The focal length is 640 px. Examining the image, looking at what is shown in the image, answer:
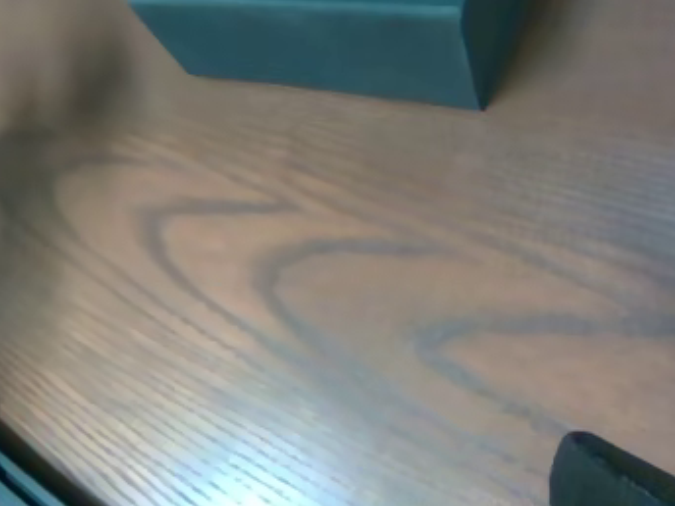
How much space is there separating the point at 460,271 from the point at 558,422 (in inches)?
3.19

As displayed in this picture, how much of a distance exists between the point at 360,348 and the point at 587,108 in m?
0.163

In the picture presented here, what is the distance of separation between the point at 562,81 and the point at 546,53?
0.062 ft

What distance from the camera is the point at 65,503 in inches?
13.43

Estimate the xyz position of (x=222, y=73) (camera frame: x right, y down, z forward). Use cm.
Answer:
(-7.6, -11.8, 41.1)

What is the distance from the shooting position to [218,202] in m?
0.390

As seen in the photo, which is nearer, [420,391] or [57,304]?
[420,391]

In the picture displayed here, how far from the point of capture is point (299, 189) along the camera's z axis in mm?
374

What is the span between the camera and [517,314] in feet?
1.027

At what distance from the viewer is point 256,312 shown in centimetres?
35.6

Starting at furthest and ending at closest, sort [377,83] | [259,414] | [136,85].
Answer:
[136,85] > [377,83] > [259,414]

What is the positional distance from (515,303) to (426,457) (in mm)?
83

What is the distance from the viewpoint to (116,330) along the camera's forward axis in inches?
15.03

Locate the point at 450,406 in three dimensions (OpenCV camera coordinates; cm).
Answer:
(5.1, 7.1, 30.7)

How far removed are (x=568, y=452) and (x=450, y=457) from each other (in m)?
0.216

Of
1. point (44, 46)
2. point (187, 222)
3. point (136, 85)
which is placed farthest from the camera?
point (44, 46)

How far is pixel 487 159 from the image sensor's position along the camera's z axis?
1.129ft

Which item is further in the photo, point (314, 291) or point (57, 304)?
point (57, 304)

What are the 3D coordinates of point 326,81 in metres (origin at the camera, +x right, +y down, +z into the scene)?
(-0.007, -0.102, 0.381)

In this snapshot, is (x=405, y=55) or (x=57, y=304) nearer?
(x=405, y=55)

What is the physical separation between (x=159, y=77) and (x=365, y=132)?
169 mm

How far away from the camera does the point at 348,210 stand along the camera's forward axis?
1.178 feet

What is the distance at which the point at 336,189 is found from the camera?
367 millimetres
